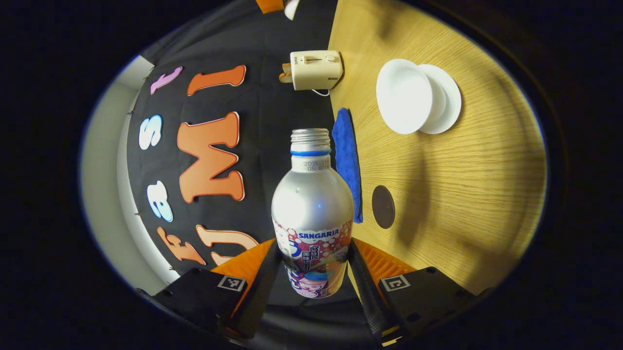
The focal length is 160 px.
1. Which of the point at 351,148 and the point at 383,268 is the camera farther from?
the point at 351,148
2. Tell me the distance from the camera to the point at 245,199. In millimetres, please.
519 mm
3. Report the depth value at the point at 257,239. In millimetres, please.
537 mm
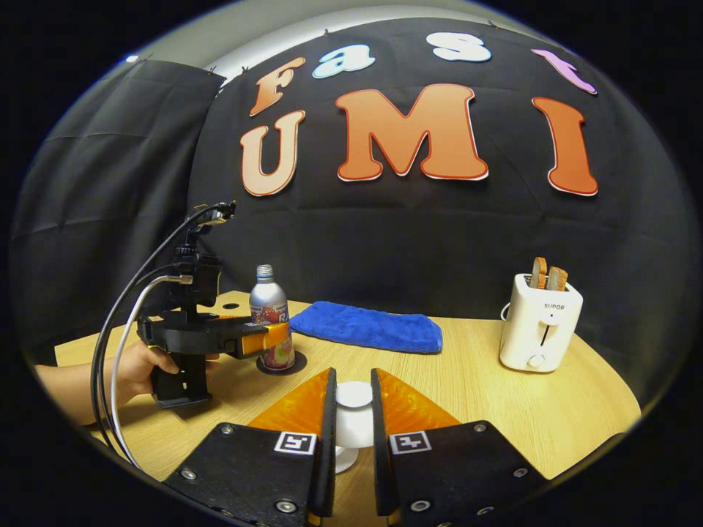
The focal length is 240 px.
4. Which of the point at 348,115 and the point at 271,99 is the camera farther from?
the point at 271,99
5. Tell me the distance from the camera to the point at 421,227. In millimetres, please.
521 mm
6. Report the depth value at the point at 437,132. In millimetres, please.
442 mm
